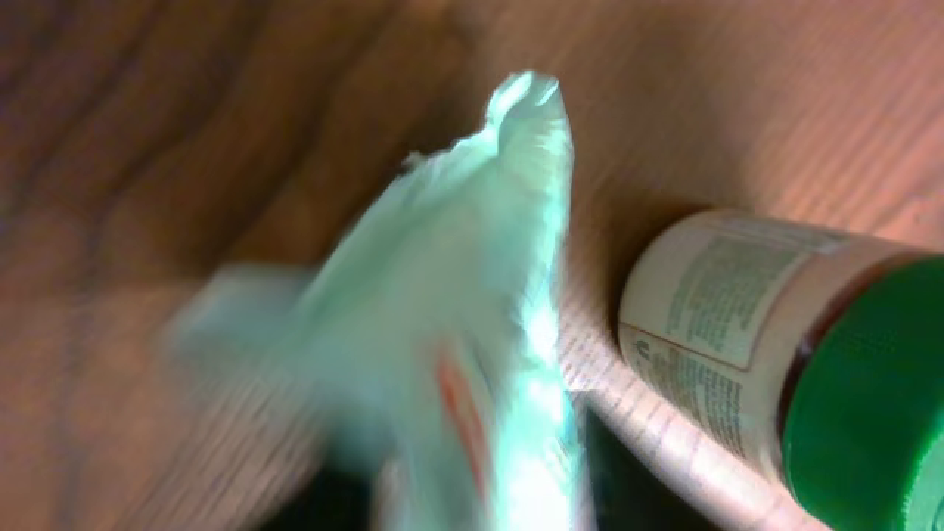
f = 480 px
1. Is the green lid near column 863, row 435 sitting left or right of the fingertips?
Right
